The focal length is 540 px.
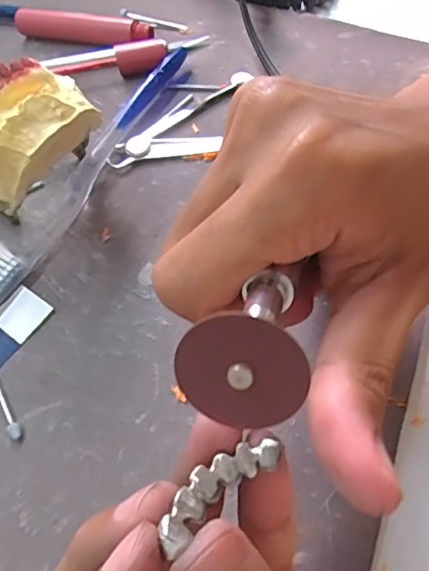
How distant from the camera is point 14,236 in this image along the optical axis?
0.27 metres

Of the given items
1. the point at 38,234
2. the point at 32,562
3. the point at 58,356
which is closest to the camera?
the point at 32,562

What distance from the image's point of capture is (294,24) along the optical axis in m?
0.33

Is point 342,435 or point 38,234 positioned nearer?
point 342,435

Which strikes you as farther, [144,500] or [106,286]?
[106,286]

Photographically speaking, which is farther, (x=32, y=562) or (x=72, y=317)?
(x=72, y=317)

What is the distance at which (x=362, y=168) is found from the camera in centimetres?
12.2

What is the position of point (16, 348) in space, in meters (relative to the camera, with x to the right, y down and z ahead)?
(-0.081, 0.024, 0.246)

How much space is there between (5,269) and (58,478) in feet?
0.30

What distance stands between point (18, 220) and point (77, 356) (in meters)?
0.08

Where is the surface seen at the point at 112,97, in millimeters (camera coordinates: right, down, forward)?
(-60, -112, 317)

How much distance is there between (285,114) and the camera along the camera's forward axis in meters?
0.13

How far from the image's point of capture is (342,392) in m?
0.12

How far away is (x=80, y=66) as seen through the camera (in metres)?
0.32

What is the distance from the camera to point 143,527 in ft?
0.39

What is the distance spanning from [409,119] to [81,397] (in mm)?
166

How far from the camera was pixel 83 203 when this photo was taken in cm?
27.9

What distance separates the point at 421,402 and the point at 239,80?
20.5 cm

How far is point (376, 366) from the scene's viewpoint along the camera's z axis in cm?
12.4

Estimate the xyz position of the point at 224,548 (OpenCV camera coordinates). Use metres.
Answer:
(0.003, 0.052, 0.118)

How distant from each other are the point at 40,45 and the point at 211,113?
13.2cm

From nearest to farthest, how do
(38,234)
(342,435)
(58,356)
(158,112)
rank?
1. (342,435)
2. (58,356)
3. (38,234)
4. (158,112)

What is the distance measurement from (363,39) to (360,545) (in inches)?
10.93
